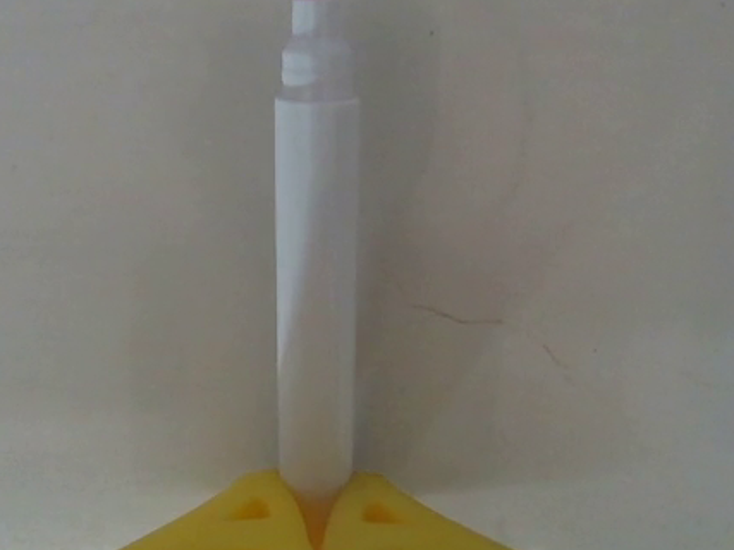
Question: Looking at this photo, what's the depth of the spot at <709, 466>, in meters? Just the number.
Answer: 0.100

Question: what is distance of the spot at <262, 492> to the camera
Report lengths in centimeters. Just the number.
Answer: 8.4

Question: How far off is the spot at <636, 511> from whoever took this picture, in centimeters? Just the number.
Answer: 10.1

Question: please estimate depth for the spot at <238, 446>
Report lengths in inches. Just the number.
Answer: 3.7

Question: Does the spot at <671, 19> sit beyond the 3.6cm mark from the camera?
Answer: Yes.

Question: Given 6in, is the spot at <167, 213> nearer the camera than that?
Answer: Yes.

